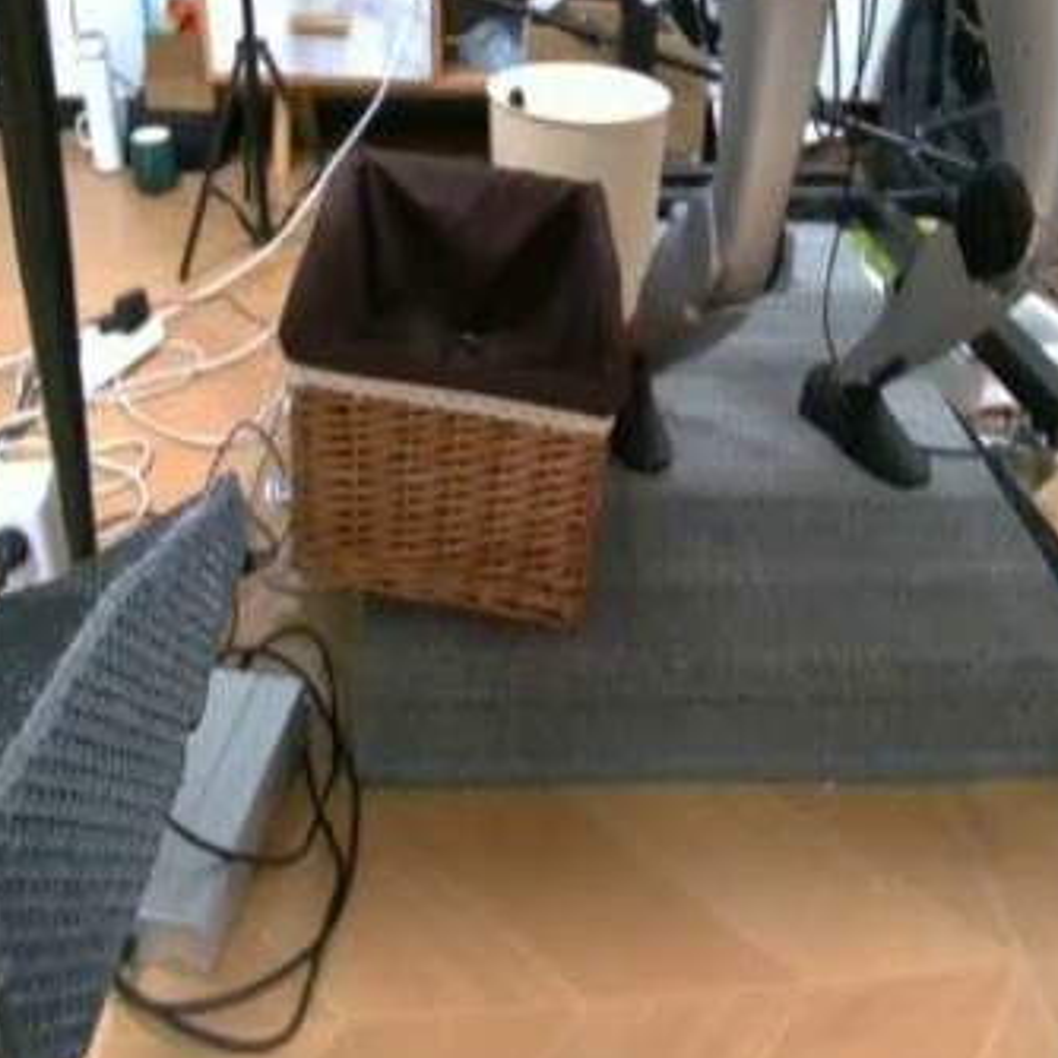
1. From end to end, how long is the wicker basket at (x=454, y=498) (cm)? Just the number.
29.6
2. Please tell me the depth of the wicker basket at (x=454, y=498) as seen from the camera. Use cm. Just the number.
100.1
